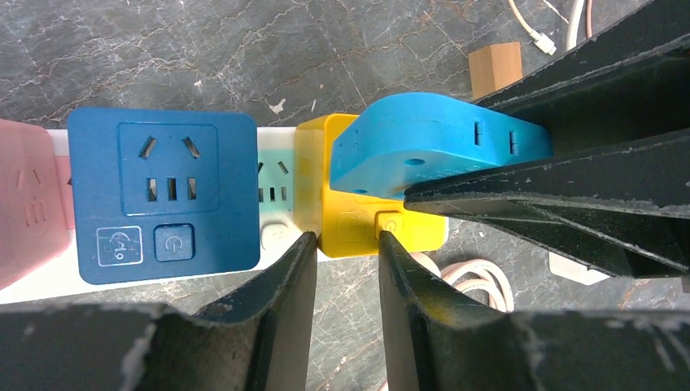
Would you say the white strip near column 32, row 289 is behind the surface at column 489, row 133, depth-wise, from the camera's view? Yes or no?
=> yes
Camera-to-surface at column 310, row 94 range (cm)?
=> roughly 22.2 cm
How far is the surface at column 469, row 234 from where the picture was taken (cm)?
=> roughly 27.7 cm
